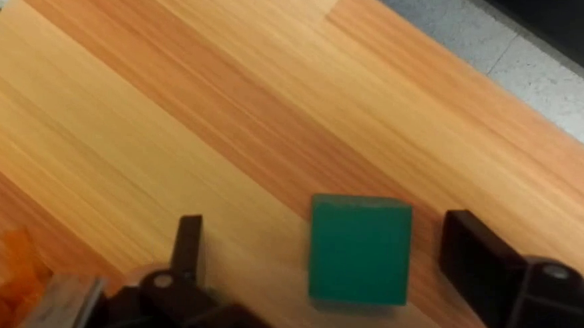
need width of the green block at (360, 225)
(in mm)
Measured across, the green block at (360, 225) comes to 33 mm.
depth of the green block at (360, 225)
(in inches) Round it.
Along the camera's viewing axis, the green block at (360, 225) is 7 in out.
